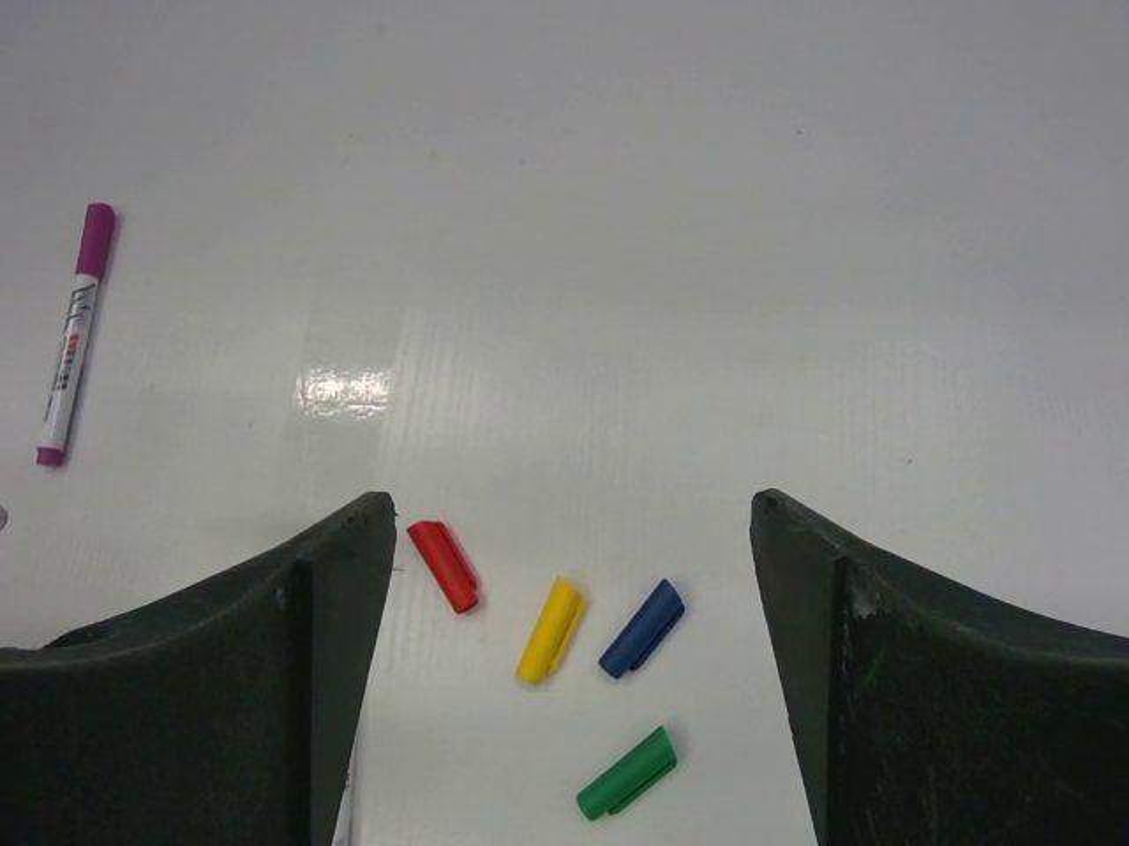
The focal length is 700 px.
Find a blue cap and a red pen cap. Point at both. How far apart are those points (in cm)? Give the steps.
Blue cap: at (664, 607), depth ≈ 26.6 cm
Red pen cap: at (433, 538), depth ≈ 28.8 cm
Difference in the image plane ≈ 9.6 cm
Depth difference = 28.8 - 26.6 = 2.2 cm
Distance = sqrt(difference in the image plane^2 + depth difference^2) = sqrt(9.6^2 + 2.2^2) = 9.8 cm
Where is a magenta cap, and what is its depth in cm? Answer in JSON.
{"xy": [99, 215], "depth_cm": 36.0}
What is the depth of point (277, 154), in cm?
36.6
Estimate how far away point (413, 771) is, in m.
0.270
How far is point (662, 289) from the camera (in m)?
0.313
